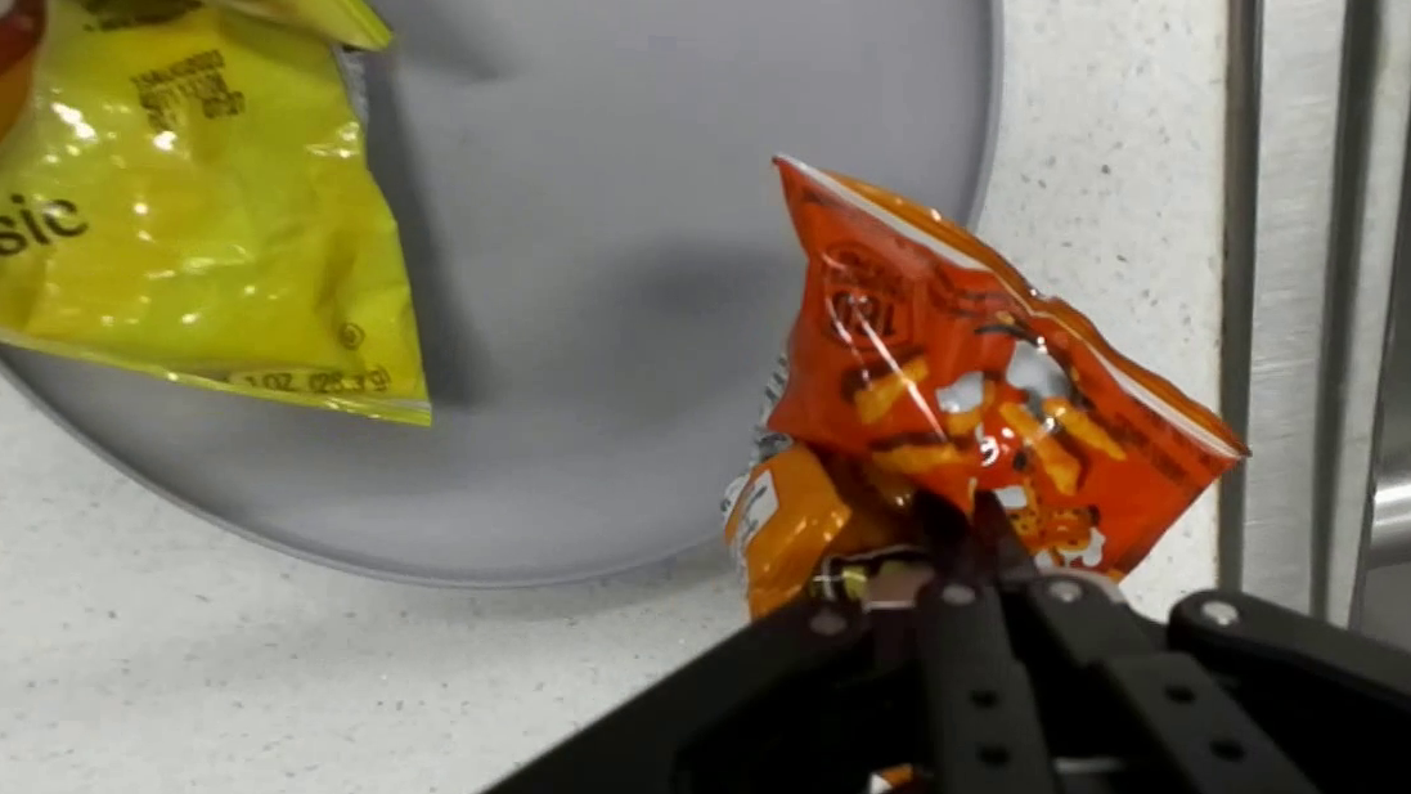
(1) Which side border of the image, right or left, has less space between it and the orange bag at pixel (953, 384)?
Solution: Right.
(2) Of the two upright gridlines in a rule-of-thirds overlay, which one, left or right, is closer to the yellow snack bag at pixel (182, 249)?
Solution: Left.
